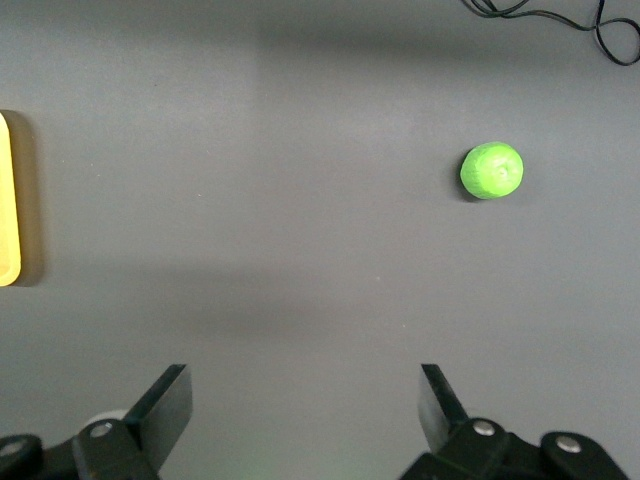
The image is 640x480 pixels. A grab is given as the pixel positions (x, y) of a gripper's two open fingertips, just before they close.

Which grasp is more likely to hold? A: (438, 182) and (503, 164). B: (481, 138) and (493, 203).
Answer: B

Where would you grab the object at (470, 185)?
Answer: [[487, 204], [493, 135]]

